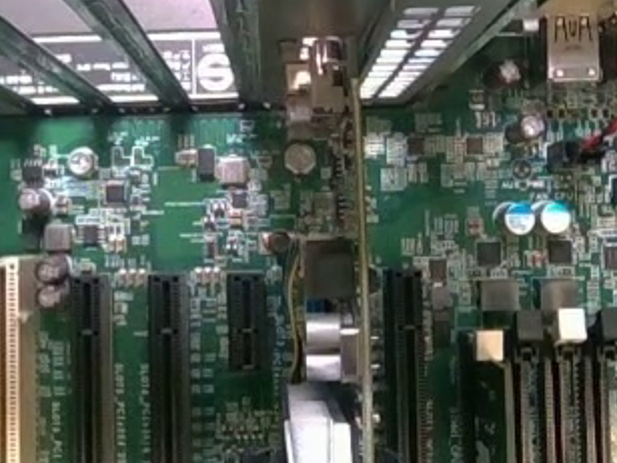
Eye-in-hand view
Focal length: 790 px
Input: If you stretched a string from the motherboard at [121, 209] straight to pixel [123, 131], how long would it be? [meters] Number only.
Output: 0.02
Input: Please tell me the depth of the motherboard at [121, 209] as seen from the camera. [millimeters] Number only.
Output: 210
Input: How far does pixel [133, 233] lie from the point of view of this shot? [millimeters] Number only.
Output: 210
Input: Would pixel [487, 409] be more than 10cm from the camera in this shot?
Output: yes
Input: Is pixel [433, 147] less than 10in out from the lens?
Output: yes
